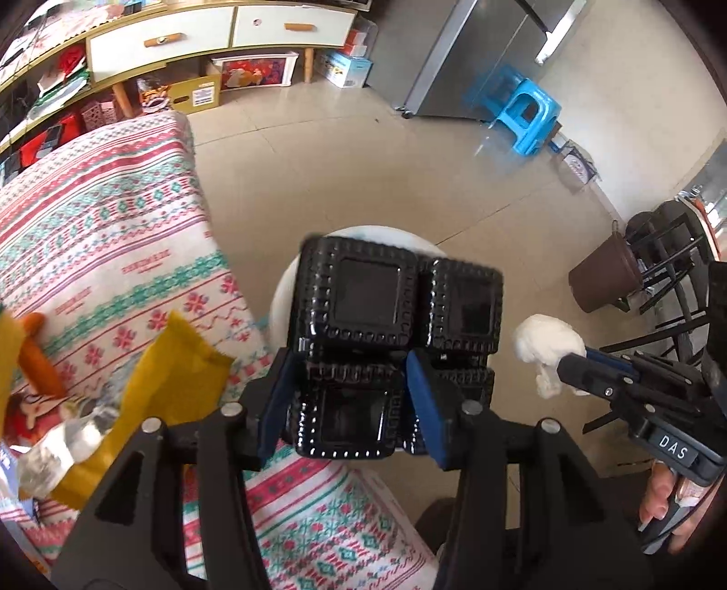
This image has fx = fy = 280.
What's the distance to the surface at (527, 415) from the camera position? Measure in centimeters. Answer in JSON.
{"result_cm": 57.4}

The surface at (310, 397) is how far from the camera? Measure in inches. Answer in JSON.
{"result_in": 4.2}

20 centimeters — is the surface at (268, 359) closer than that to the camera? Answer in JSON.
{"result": true}

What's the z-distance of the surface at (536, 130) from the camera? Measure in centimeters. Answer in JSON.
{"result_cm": 123.1}

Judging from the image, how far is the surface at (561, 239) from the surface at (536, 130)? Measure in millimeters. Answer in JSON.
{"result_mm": 760}

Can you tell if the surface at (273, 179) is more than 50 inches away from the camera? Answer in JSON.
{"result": false}

